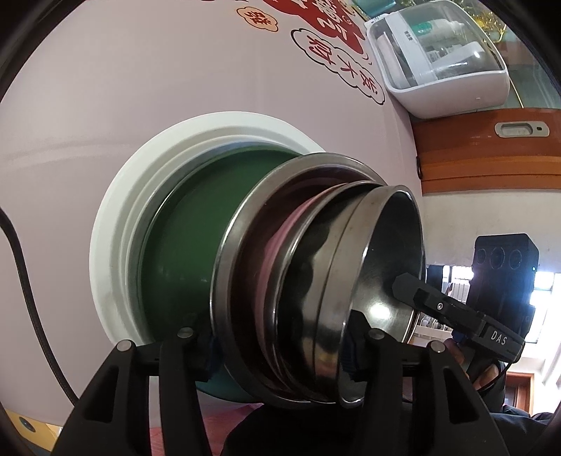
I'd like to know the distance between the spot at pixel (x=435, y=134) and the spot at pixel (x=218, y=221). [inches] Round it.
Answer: about 20 inches
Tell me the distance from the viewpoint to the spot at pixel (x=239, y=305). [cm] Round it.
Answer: about 8 centimetres
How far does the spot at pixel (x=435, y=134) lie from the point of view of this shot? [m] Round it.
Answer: about 0.36 metres
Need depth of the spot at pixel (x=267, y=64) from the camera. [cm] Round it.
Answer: about 16 centimetres
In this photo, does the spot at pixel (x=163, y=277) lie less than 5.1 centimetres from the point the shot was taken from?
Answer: no
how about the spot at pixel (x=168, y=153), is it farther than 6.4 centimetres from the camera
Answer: yes
